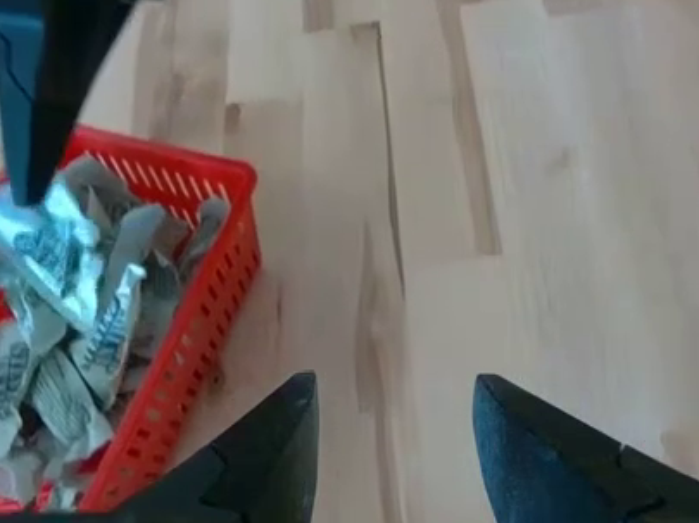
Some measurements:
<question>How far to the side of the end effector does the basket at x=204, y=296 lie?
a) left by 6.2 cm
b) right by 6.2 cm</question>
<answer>a)</answer>
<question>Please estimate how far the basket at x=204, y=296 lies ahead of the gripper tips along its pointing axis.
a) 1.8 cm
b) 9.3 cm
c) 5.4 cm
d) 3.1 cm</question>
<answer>b)</answer>
